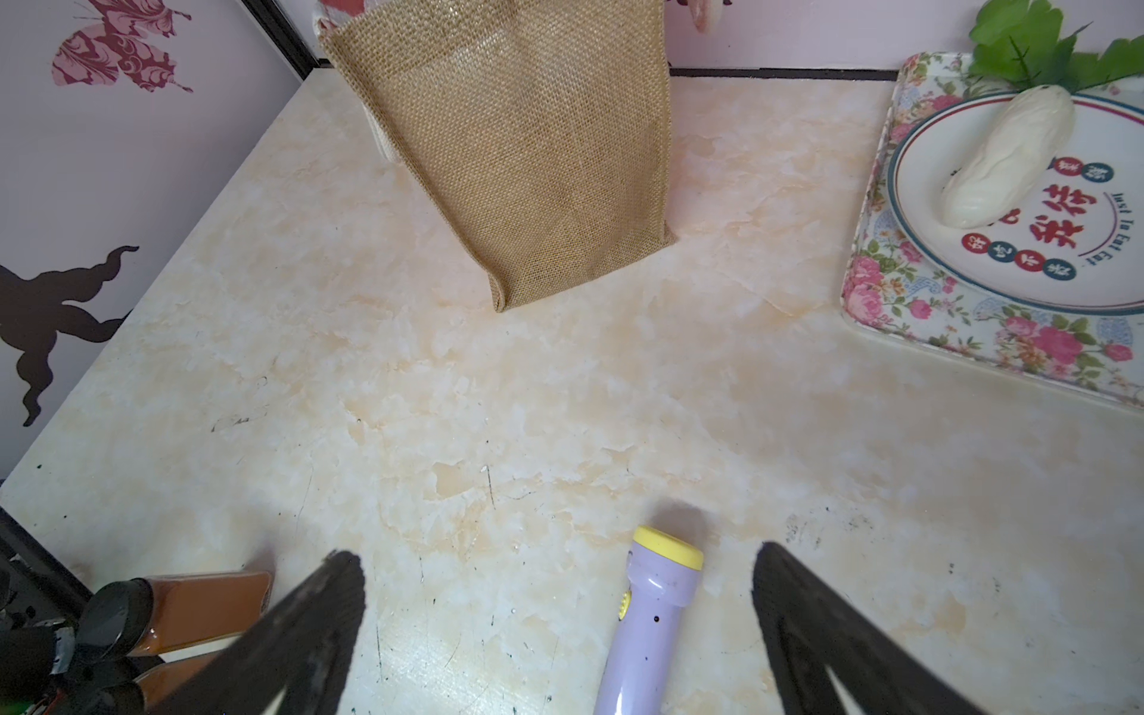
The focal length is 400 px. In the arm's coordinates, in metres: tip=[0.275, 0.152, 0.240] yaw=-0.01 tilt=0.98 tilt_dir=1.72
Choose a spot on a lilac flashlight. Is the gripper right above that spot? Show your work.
Lilac flashlight: pixel (665, 562)
Going straight down, the gripper lands at: (628, 574)
Gap right in the picture ≈ 0.024 m
Gap up in the picture ≈ 0.006 m
Picture right, in the arm's axes = (cos(yaw), sin(yaw)) = (cos(-0.01), sin(-0.01)) = (1.000, -0.010)
Picture up, in the arm's axes = (-sin(yaw), cos(yaw)) = (0.010, 1.000)
Move = gap right × picture right + gap up × picture up = 0.024 × (1.000, -0.010) + 0.006 × (0.010, 1.000) = (0.024, 0.006) m
Target = tip + move = (0.275, 0.152) + (0.024, 0.006) = (0.299, 0.158) m
Distance to move = √(0.024² + 0.006²) = 0.025 m
Lined up (within 0.02 m)? 0.025 ≥ 0.02, so no
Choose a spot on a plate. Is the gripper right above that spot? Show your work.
Plate: pixel (1019, 257)
Going straight down, the gripper lands at: (628, 574)
Gap right in the picture ≈ 0.310 m
Gap up in the picture ≈ 0.202 m
Picture right, in the arm's axes = (cos(yaw), sin(yaw)) = (cos(-0.01), sin(-0.01)) = (1.000, -0.010)
Picture up, in the arm's axes = (-sin(yaw), cos(yaw)) = (0.010, 1.000)
Move = gap right × picture right + gap up × picture up = 0.310 × (1.000, -0.010) + 0.202 × (0.010, 1.000) = (0.312, 0.199) m
Target = tip + move = (0.275, 0.152) + (0.312, 0.199) = (0.587, 0.351) m
Distance to move = √(0.312² + 0.199²) = 0.370 m
Lined up (within 0.02 m)? 0.370 ≥ 0.02, so no
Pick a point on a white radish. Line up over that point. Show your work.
White radish: pixel (1031, 130)
Going straight down, the gripper lands at: (628, 574)
Gap right in the picture ≈ 0.314 m
Gap up in the picture ≈ 0.268 m
Picture right, in the arm's axes = (cos(yaw), sin(yaw)) = (cos(-0.01), sin(-0.01)) = (1.000, -0.010)
Picture up, in the arm's axes = (-sin(yaw), cos(yaw)) = (0.010, 1.000)
Move = gap right × picture right + gap up × picture up = 0.314 × (1.000, -0.010) + 0.268 × (0.010, 1.000) = (0.317, 0.265) m
Target = tip + move = (0.275, 0.152) + (0.317, 0.265) = (0.592, 0.417) m
Distance to move = √(0.317² + 0.265²) = 0.413 m
Lined up to begin with (within 0.02 m)? 0.413 ≥ 0.02, so no
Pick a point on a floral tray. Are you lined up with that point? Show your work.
Floral tray: pixel (903, 299)
Going straight down, the gripper lands at: (628, 574)
Gap right in the picture ≈ 0.230 m
Gap up in the picture ≈ 0.182 m
Picture right, in the arm's axes = (cos(yaw), sin(yaw)) = (cos(-0.01), sin(-0.01)) = (1.000, -0.010)
Picture up, in the arm's axes = (-sin(yaw), cos(yaw)) = (0.010, 1.000)
Move = gap right × picture right + gap up × picture up = 0.230 × (1.000, -0.010) + 0.182 × (0.010, 1.000) = (0.232, 0.180) m
Target = tip + move = (0.275, 0.152) + (0.232, 0.180) = (0.507, 0.332) m
Distance to move = √(0.232² + 0.180²) = 0.294 m
Lined up (within 0.02 m)? 0.294 ≥ 0.02, so no
